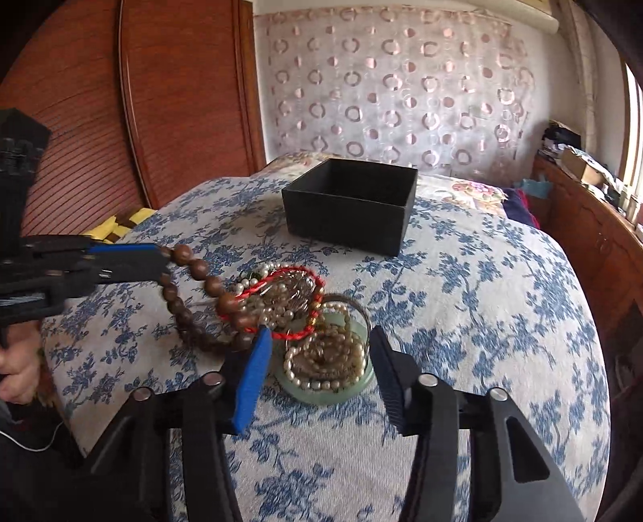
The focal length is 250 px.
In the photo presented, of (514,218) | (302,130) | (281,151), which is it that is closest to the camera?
(514,218)

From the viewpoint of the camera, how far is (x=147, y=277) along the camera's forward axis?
0.12 m

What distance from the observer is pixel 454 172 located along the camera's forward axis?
1762mm

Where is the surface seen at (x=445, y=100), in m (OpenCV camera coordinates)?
(0.982, -1.328, 1.409)

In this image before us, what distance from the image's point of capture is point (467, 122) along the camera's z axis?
1.44 meters

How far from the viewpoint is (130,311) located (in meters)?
0.20

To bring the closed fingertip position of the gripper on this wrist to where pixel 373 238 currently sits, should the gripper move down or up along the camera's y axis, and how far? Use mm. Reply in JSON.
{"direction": "up", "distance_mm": 68}

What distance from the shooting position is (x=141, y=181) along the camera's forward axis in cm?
72.4

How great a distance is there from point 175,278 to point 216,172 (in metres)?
1.07

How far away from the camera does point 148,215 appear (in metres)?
0.57

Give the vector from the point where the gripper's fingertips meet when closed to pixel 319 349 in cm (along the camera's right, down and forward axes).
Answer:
(-0.1, 1.6, 3.2)

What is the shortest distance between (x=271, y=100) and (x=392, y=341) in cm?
242.9

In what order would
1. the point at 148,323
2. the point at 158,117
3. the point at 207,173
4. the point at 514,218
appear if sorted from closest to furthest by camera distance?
the point at 148,323
the point at 158,117
the point at 514,218
the point at 207,173

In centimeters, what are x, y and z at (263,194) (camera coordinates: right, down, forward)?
(-9.3, -12.5, 38.6)

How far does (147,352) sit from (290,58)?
2.38 meters

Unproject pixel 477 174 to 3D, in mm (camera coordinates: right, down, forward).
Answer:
(1316, -804, 1652)

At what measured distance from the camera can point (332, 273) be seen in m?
0.23

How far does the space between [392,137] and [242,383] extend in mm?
2153

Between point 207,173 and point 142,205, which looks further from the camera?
point 207,173

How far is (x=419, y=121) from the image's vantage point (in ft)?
5.28

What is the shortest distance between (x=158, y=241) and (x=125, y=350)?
189mm

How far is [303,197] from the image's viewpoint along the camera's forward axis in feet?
0.79

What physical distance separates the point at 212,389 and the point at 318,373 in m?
0.09

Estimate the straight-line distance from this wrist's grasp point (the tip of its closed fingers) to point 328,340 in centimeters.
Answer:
4.0

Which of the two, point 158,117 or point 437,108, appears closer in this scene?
point 158,117

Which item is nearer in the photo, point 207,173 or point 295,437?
point 295,437

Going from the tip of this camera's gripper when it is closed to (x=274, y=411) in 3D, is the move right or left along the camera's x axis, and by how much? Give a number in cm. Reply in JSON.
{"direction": "left", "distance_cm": 3.0}
